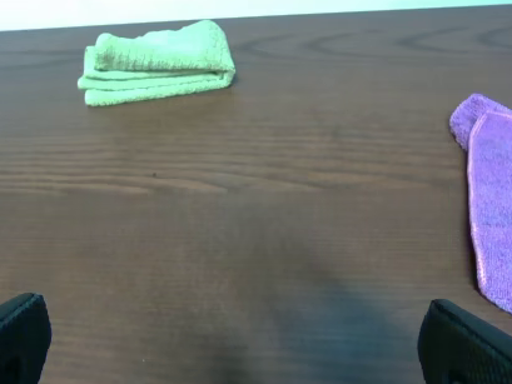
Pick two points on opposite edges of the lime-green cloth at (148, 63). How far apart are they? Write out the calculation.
Actual size ≈ 15.4 cm
Edges: (83, 72), (230, 52)
Apparent size = √((230 - 83)² + (72 - 52)²) = 148 px
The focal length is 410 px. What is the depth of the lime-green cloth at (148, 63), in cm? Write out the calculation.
Depth = focal length × actual size / apparent size = 410 × 15.4 / 148 = 42.7 cm
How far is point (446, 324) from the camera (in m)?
0.085
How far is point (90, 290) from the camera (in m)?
0.265
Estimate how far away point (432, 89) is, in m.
0.412
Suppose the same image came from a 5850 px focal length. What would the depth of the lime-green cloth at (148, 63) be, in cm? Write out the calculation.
Depth = focal length × actual size / apparent size = 5850 × 15.4 / 148 = 608.7 cm
